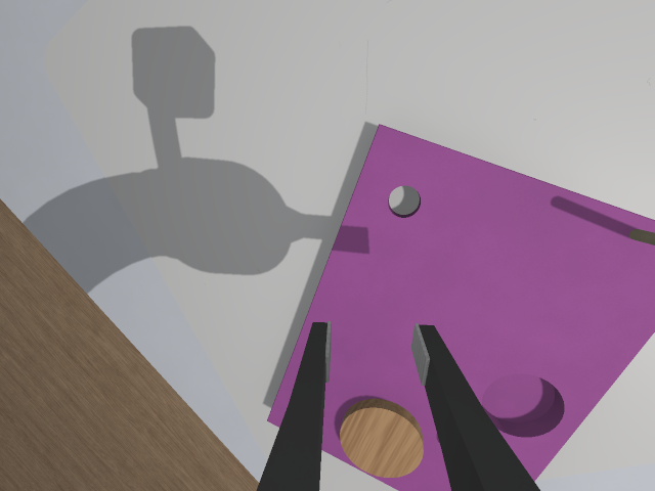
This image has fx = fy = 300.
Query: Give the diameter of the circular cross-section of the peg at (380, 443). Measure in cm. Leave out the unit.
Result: 5.3
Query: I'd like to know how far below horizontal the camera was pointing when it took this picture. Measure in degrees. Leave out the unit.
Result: 71
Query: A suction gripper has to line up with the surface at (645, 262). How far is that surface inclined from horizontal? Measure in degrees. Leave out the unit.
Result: 0
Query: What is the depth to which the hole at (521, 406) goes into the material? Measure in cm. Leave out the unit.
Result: 1.1
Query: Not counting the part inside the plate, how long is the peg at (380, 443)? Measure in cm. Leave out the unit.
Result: 0.8
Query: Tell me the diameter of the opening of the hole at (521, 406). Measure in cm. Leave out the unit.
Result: 4.3
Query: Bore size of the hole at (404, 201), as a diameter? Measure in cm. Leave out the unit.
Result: 1.8
